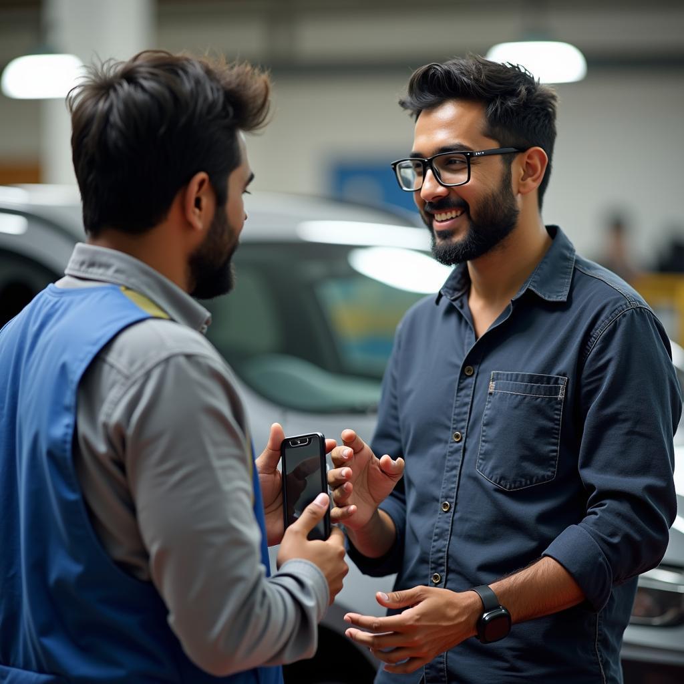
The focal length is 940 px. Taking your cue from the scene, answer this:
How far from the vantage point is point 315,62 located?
10.9 m

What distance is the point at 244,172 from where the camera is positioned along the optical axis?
1272 mm

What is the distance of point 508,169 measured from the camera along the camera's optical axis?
1.73m

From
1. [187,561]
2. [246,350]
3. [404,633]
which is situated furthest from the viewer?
[246,350]

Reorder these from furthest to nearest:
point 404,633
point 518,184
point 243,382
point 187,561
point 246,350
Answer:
1. point 246,350
2. point 243,382
3. point 518,184
4. point 404,633
5. point 187,561

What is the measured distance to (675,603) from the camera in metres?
2.07

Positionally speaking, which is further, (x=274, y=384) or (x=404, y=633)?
(x=274, y=384)

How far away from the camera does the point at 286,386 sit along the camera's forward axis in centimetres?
274

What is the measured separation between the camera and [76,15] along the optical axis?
643 centimetres

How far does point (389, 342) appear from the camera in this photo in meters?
3.54

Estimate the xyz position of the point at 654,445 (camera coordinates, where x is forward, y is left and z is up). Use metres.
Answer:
(1.49, -0.50, -0.16)

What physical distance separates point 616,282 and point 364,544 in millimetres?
654

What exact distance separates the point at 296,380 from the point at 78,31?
456 centimetres

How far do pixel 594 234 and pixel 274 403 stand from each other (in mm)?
9223

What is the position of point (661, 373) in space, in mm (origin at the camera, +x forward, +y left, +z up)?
(1529, -522, -51)

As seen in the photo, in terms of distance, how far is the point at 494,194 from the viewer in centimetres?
171

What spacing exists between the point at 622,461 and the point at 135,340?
0.81 metres

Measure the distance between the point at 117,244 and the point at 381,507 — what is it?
836 mm

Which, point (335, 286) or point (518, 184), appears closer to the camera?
point (518, 184)

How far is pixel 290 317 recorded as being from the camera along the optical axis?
3.61 meters

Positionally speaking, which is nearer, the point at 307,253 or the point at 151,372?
the point at 151,372

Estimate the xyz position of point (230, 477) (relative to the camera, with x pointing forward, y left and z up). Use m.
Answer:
(1.08, 0.13, -0.16)

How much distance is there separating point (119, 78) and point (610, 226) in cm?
837
